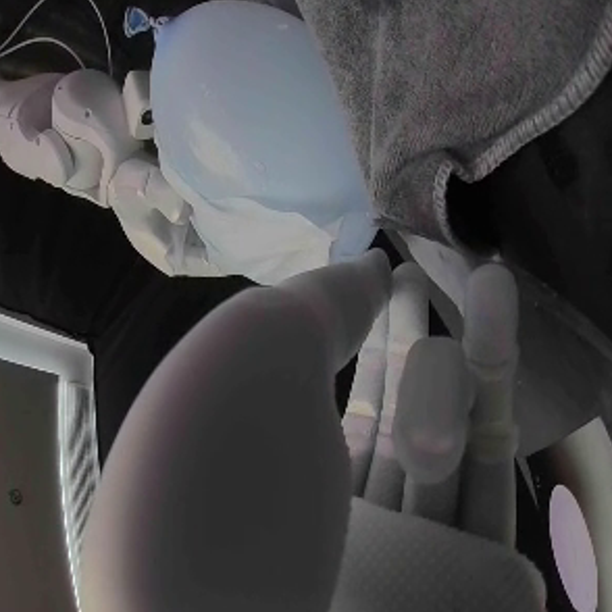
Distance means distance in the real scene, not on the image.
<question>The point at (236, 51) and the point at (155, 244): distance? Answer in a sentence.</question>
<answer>Going straight from the point at (236, 51) to the point at (155, 244) covers 18.1 centimeters.</answer>
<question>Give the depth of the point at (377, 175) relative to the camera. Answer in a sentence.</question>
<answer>Looking through the camera, the point at (377, 175) is about 11.5 centimeters away.</answer>
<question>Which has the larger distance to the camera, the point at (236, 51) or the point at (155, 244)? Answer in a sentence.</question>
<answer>As for the point at (236, 51) and the point at (155, 244), the farther away is the point at (155, 244).</answer>
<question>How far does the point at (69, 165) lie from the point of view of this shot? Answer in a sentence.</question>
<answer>Relative to the camera, the point at (69, 165) sits at a depth of 22.7 centimeters.</answer>
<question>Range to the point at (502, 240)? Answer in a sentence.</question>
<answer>From the look of it, the point at (502, 240) is 11.8 centimeters from the camera.</answer>
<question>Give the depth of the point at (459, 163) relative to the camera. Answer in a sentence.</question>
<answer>The distance between the lens and the point at (459, 163) is 8.8 centimeters.</answer>
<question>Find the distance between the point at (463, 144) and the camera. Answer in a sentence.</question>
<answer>The image puts the point at (463, 144) at a depth of 8.4 centimeters.</answer>
